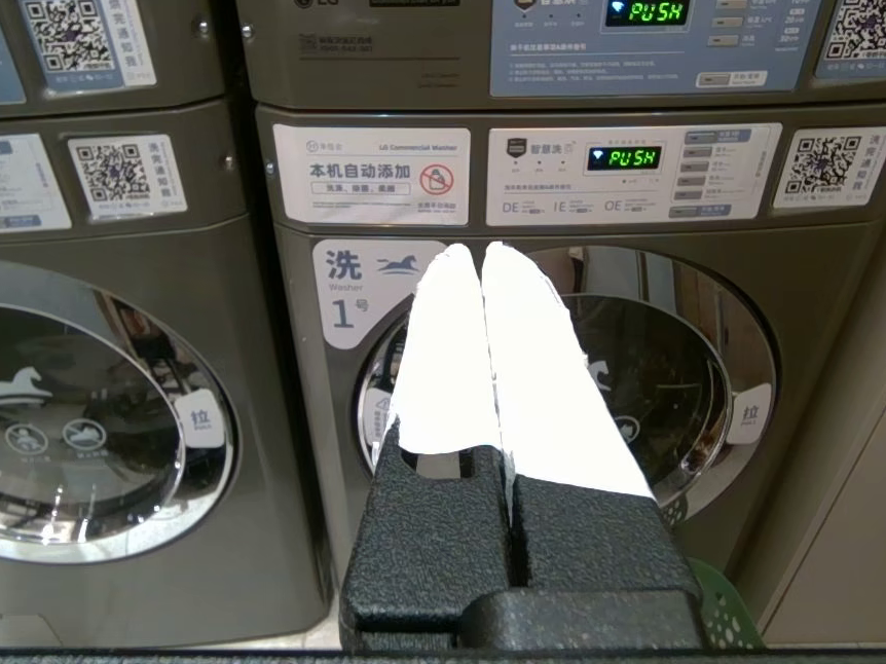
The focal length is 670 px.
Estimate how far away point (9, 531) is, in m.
0.94
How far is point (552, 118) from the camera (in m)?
0.60
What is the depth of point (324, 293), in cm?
72.3
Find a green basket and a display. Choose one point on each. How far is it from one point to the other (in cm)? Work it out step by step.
Green basket: pixel (730, 626), depth ≈ 90.2 cm
Display: pixel (633, 9), depth ≈ 54.2 cm
Difference across the image ≈ 72.5 cm
Depth difference = 90.2 - 54.2 = 36.0 cm
Straight-line distance = sqrt(difference across the image^2 + depth difference^2) = sqrt(72.5^2 + 36.0^2) = 80.9 cm
